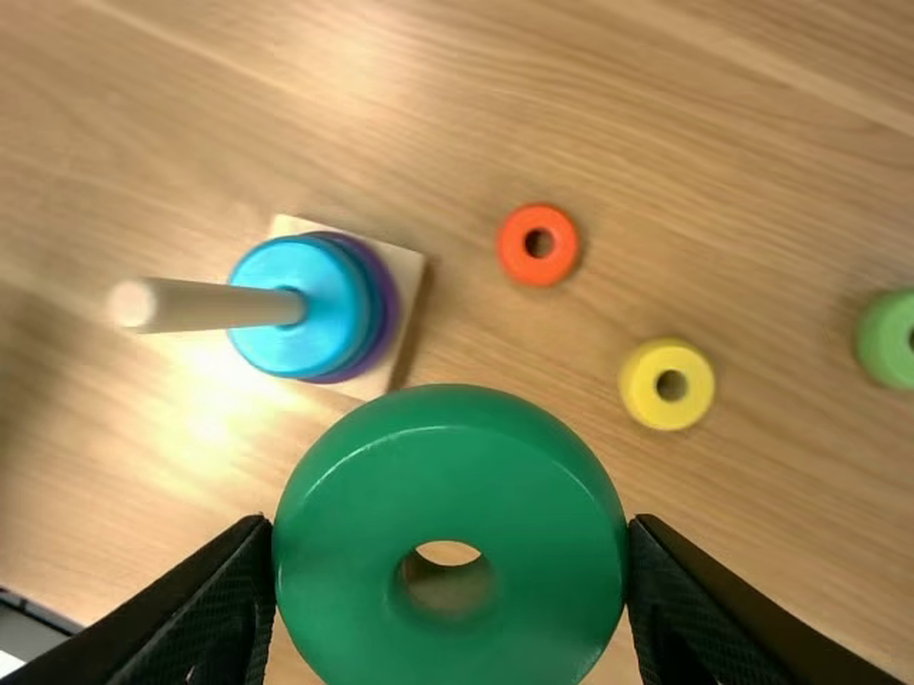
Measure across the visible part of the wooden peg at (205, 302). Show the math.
Real size ≈ 1.3 cm
Edges: (205, 283), (205, 330)
Apparent size = 330 − 283 = 47 px
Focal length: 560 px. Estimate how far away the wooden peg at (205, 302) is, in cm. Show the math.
Distance = focal length × real size / apparent size = 560 × 1.3 / 47 = 15.5 cm
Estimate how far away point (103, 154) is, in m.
0.319
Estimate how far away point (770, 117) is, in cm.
29.7
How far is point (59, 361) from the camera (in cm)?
32.7
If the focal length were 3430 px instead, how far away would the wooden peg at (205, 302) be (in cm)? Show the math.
Distance = focal length × real size / apparent size = 3430 × 1.3 / 47 = 94.9 cm
